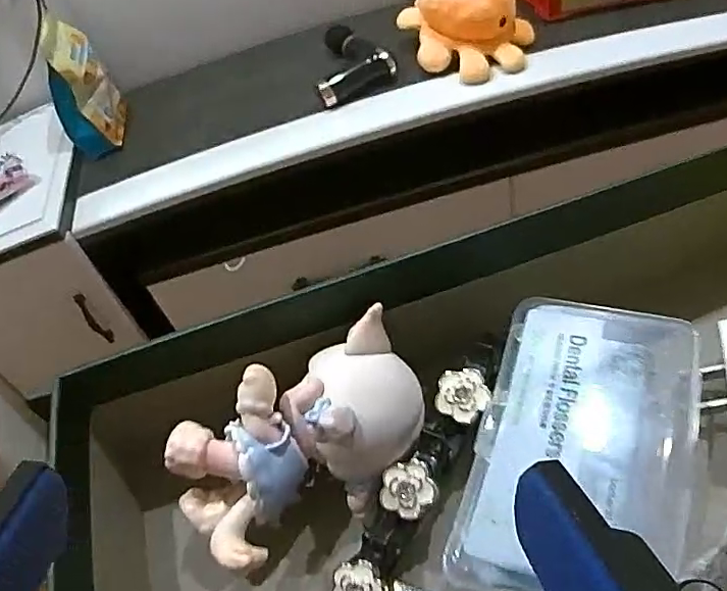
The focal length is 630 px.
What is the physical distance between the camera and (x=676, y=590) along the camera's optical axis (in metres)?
0.071

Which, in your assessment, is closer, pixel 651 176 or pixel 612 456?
pixel 612 456

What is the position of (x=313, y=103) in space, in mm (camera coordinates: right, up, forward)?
(-67, 272, 860)

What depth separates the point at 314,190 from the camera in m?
0.856

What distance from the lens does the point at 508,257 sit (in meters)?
0.179

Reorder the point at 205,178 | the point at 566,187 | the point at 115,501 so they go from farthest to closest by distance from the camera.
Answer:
the point at 566,187 → the point at 205,178 → the point at 115,501

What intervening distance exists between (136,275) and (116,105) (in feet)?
0.958

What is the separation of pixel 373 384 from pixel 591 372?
0.059m

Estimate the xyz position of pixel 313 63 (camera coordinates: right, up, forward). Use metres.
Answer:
(-0.073, 0.364, 0.939)

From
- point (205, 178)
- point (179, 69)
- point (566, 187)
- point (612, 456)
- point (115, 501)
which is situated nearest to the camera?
point (612, 456)

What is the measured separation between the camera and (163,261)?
89.1cm

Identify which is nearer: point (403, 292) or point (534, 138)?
point (403, 292)

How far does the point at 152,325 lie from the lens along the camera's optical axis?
98.4 cm

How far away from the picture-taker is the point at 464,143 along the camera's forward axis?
0.849 m

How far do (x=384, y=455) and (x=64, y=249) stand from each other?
0.767 meters

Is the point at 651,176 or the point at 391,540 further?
the point at 651,176

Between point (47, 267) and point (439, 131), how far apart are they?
58.2 cm

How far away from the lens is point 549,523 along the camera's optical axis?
0.309 feet

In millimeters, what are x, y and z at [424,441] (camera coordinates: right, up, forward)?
(17, -40, 168)

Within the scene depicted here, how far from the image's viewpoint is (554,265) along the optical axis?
18.4 centimetres

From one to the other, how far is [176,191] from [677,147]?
76.9 cm

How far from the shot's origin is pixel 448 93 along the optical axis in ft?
2.658
